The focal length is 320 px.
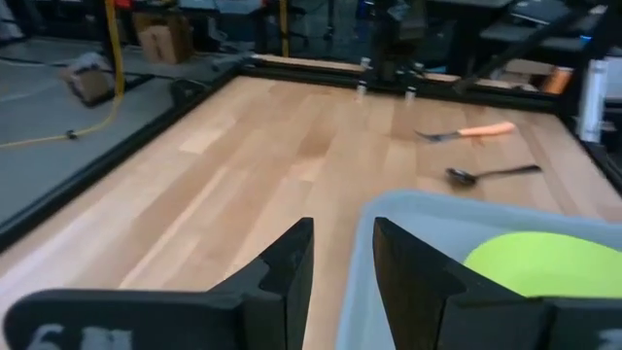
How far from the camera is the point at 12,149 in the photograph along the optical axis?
2.137 meters

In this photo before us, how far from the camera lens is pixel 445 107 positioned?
678 millimetres

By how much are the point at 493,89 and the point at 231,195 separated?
24.91 inches

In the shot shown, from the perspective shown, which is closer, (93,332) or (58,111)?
(93,332)

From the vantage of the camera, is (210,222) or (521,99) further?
(521,99)

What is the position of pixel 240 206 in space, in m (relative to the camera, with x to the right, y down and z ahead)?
(-0.096, 0.038, 0.413)

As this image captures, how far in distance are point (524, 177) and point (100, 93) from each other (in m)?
3.391

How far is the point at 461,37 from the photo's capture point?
1.014m

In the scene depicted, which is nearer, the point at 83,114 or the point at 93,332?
the point at 93,332

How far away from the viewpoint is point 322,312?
29.4 centimetres

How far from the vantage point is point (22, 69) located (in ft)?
11.283

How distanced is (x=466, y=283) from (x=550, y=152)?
615 millimetres

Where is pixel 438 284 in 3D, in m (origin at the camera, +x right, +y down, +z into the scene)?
(0.025, 0.021, 0.063)

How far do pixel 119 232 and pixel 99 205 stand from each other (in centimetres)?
6.9

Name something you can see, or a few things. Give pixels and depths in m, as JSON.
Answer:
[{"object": "dark spoon", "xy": [464, 178], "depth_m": 0.457}, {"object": "orange-handled fork", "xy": [466, 131], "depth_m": 0.585}]

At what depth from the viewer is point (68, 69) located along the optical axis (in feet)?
8.877

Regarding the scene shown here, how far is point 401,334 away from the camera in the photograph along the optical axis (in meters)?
0.079

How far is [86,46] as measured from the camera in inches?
158.99
